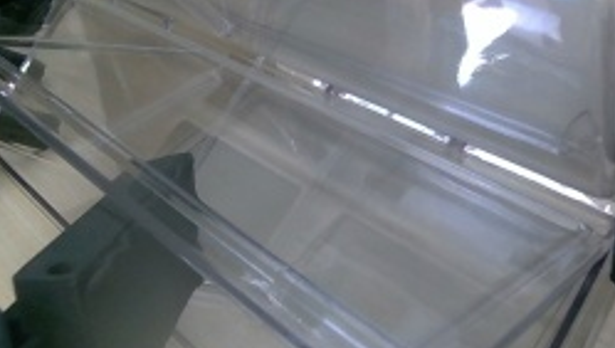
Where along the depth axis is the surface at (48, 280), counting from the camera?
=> About 6.7 centimeters
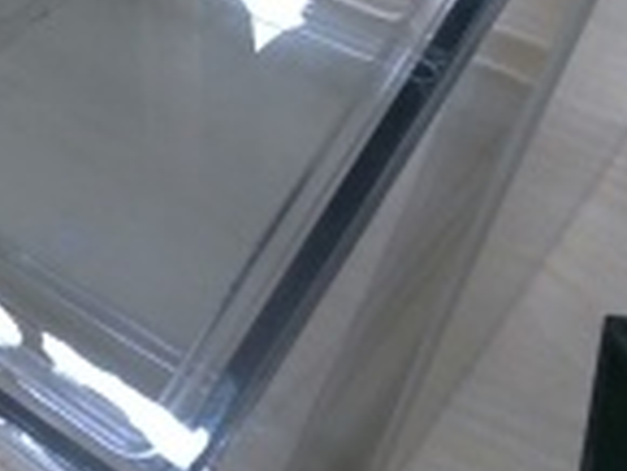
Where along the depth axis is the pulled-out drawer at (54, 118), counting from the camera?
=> About 22.0 centimeters
